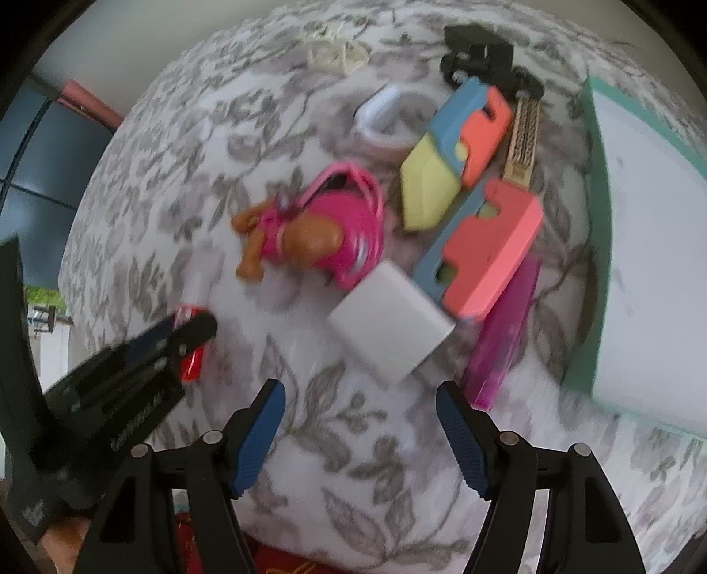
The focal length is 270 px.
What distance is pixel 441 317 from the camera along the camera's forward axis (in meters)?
0.109

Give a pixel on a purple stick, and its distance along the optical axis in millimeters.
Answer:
(504, 335), 115 millimeters

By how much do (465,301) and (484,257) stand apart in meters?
0.022

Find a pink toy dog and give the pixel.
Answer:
[318,238]

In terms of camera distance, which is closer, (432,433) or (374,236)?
(374,236)

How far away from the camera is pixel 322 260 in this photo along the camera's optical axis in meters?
0.103

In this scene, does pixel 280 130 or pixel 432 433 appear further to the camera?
pixel 280 130

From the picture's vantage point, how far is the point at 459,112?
10.7 centimetres

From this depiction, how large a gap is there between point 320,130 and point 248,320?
145mm

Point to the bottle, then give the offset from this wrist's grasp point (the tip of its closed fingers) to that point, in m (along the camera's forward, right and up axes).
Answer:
[191, 366], offset (0.011, -0.102, 0.002)

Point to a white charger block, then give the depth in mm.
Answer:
(389,326), 112 mm

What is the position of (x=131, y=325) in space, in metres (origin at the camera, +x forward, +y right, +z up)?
(0.201, -0.226, -0.014)

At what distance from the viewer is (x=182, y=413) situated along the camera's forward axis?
0.557ft

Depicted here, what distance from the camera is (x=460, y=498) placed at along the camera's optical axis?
0.383ft

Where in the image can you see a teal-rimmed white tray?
(596,176)

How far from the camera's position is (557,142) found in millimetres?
121

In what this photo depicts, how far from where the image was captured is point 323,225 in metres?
0.094

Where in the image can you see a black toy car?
(481,58)

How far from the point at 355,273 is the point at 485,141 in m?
0.105

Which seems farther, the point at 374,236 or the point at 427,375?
the point at 427,375

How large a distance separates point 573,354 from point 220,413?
8.58 inches

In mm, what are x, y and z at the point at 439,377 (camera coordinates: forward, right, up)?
(130, 41, -34)

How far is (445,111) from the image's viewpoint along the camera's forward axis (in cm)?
10.8
